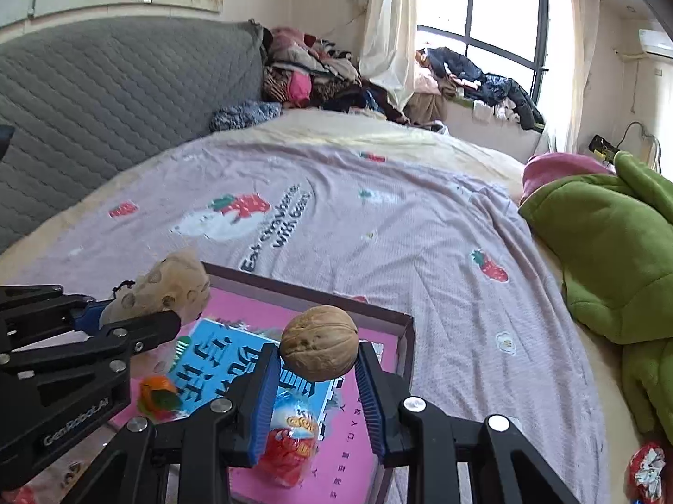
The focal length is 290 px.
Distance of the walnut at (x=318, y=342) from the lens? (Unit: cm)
10.8
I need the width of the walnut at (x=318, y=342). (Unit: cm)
3.3
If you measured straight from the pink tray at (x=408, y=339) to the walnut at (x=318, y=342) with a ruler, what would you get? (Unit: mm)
208
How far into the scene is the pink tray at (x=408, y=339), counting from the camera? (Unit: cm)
28.8
